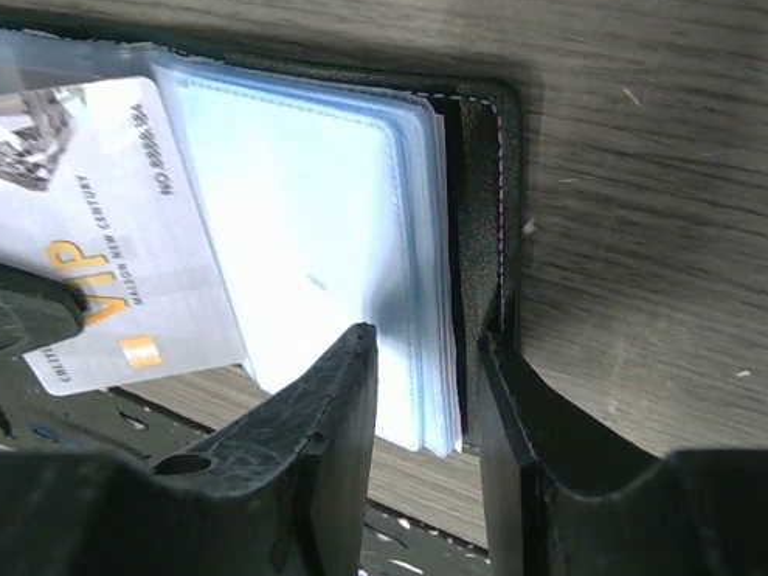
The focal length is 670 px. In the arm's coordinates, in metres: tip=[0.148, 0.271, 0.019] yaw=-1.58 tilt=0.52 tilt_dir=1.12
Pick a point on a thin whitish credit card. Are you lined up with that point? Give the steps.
Thin whitish credit card: pixel (44, 168)
Spot straight below the gripper: (424, 344)
Offset right in the picture ≈ -0.083 m
Offset up in the picture ≈ 0.032 m
Picture right, in the arm's axes = (cos(yaw), sin(yaw)) = (cos(-1.58), sin(-1.58)) = (-0.009, -1.000)
Picture up, in the arm's axes = (-sin(yaw), cos(yaw)) = (1.000, -0.009)
Move = offset right · picture right + offset up · picture up = -0.083 · (-0.009, -1.000) + 0.032 · (1.000, -0.009) = (0.033, 0.083) m
Target = tip + move = (0.148, 0.271) + (0.033, 0.083) = (0.181, 0.354) m
Distance to move = √(0.033² + 0.083²) = 0.089 m
Lined up (within 0.02 m)? 0.089 ≥ 0.02, so no
